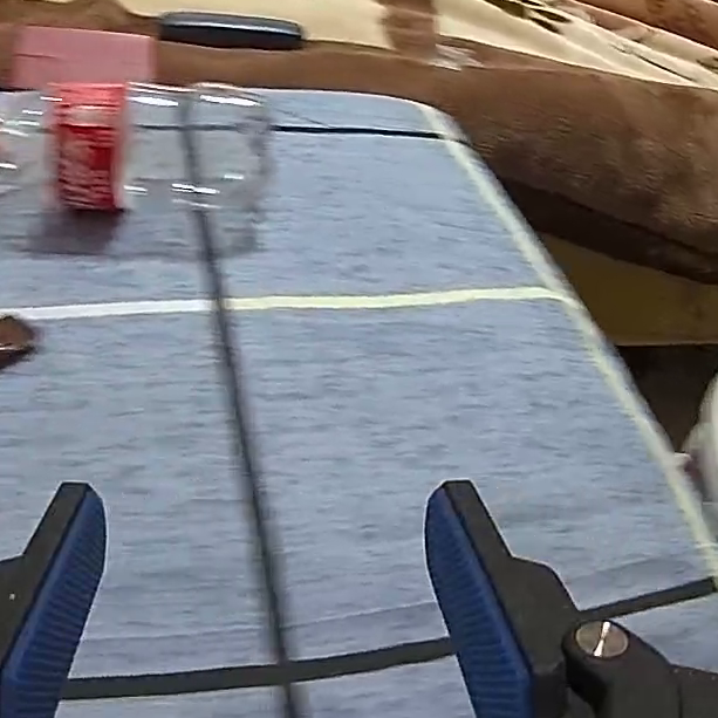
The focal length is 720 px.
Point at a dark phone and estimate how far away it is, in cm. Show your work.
Position in the image: (232, 29)
Opposite edges: (156, 26), (304, 37)
Size in the image = sqrt((304 - 156)**2 + (37 - 26)**2) = 148 px
Physical size ~ 14.3 cm
Distance = focal length * physical size / size in the image = 720 * 14.3 / 148 = 69.6 cm
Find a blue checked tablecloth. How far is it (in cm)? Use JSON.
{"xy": [367, 396], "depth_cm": 26.0}
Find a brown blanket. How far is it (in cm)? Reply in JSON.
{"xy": [566, 21], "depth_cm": 84.3}
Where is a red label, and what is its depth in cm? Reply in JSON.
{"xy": [97, 156], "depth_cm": 29.6}
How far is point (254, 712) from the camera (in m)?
0.17
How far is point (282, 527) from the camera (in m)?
0.21
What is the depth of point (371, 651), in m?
0.19
